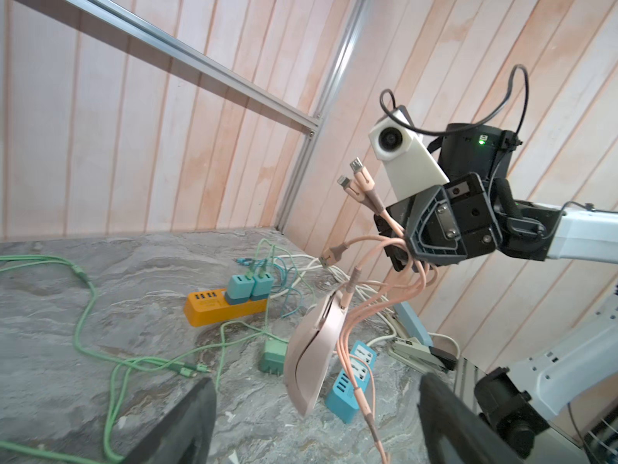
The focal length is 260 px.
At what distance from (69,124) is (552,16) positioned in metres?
0.989

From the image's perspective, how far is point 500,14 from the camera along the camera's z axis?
2.009 feet

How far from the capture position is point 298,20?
67.1 cm

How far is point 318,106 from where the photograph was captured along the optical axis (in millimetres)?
865

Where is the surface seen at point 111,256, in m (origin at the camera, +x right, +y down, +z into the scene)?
(-0.365, 0.043, 0.495)

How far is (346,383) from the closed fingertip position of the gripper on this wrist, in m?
0.371

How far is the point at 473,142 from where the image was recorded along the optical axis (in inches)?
10.14

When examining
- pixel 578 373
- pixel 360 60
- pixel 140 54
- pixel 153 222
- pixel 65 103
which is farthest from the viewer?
pixel 360 60

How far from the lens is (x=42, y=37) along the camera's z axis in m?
0.393

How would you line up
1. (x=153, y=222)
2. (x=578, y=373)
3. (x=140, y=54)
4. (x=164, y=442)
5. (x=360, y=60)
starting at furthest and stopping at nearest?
(x=360, y=60) > (x=153, y=222) > (x=140, y=54) > (x=578, y=373) > (x=164, y=442)

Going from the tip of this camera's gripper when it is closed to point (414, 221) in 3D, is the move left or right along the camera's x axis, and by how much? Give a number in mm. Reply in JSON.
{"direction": "right", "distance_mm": 76}

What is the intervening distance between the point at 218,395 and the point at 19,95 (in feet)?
1.643

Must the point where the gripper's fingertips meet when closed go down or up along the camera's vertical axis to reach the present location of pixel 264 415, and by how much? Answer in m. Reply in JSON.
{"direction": "down", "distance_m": 0.180}

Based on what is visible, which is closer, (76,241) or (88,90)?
(88,90)

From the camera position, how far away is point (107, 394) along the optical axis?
303 millimetres

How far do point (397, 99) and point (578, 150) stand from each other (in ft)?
1.438

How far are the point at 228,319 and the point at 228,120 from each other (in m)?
0.462

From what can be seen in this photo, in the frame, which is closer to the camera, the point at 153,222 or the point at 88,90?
the point at 88,90

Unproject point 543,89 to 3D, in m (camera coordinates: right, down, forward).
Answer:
(0.537, -0.306, 0.580)

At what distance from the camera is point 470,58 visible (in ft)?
2.142

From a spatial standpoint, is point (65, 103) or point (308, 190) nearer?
point (65, 103)

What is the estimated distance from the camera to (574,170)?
21.99 inches

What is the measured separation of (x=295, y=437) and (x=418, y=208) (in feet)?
1.055

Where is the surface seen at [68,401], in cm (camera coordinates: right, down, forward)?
(-25.8, 17.0, 28.4)

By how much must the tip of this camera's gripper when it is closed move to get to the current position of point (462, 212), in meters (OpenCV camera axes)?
(0.125, -0.067, 0.119)

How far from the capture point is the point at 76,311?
0.376m

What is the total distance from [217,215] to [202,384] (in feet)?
2.422
